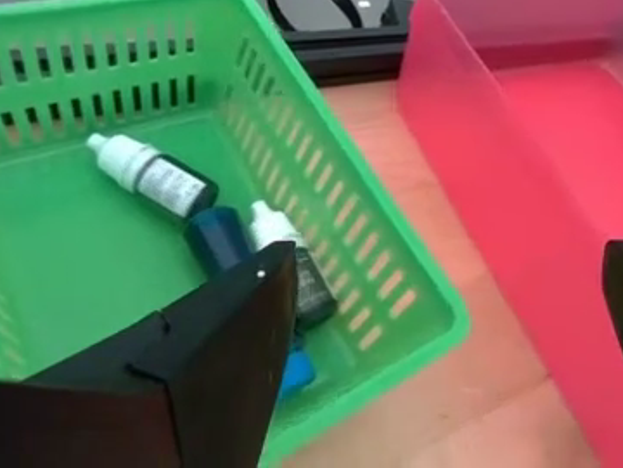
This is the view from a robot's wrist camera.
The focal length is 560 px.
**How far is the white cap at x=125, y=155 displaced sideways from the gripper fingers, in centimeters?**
I'd say 10.5 centimeters left.

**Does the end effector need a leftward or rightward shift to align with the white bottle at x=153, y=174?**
Looks like left.

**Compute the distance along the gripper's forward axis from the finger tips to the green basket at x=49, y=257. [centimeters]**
6.4 centimeters from the fingertips.

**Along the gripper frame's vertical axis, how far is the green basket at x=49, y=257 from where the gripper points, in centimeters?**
It's 3.6 centimeters down.

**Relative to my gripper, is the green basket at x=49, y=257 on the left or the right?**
I'm going with left.

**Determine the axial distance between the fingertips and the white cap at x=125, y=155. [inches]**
3.5 inches more.

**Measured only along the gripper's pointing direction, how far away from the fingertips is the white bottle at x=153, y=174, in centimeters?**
Looks like 8.4 centimeters.

